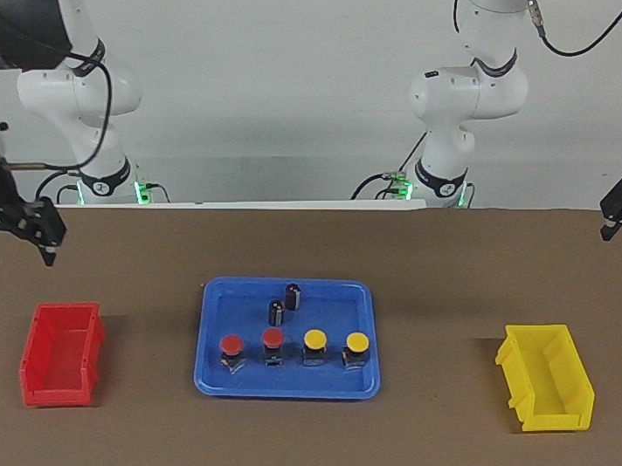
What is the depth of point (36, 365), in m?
0.946
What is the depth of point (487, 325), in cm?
106.0
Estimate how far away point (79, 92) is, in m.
1.086
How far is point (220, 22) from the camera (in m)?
1.501
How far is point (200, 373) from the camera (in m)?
0.963
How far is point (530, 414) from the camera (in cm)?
90.9
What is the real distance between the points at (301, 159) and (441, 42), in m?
0.573
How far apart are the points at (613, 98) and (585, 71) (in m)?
0.174
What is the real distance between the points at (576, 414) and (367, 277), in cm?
45.9
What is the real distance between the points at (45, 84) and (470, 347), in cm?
98.8
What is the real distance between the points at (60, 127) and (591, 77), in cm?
159.6
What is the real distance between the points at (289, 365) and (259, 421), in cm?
12.6
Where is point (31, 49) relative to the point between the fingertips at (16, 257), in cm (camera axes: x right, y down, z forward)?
10.0, -18.7, -17.6
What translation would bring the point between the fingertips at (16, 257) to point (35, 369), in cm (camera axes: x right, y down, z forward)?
-7.9, 17.1, 23.5
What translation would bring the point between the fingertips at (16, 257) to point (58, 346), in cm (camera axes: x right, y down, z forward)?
-6.9, 13.5, 31.1
